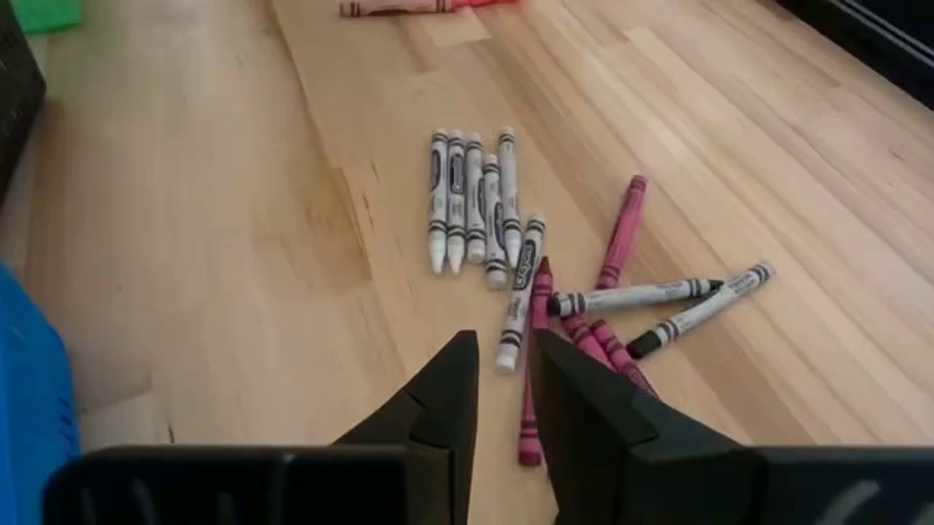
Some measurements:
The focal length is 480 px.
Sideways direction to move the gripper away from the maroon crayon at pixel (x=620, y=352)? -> left
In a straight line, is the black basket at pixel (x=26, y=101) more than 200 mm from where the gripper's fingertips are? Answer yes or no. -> Yes.
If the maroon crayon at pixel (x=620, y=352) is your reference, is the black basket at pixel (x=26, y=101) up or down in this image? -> up
